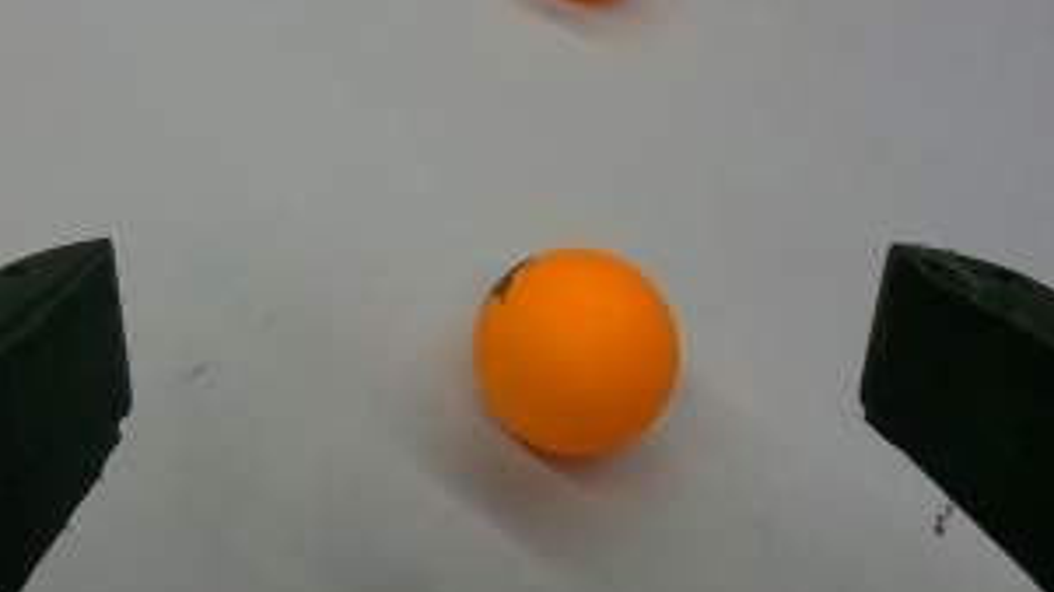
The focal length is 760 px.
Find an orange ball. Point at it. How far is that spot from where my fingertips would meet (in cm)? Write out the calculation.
Where the fingertips would meet: at (489, 263), depth ≈ 11.2 cm
Orange ball: at (576, 327), depth ≈ 13.6 cm
Forward = object depth − fingertip depth = 13.6 − 11.2 = 2.4 cm
Right of the fingertips ≈ 1.7 cm
Down from the fingertips ≈ 1.3 cm
Distance = √(forward² + right² + down²) = √(2.4² + 1.7² + 1.3²) = 3.2 cm
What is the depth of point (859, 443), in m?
0.169
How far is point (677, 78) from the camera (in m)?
0.248
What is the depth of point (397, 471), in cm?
15.4
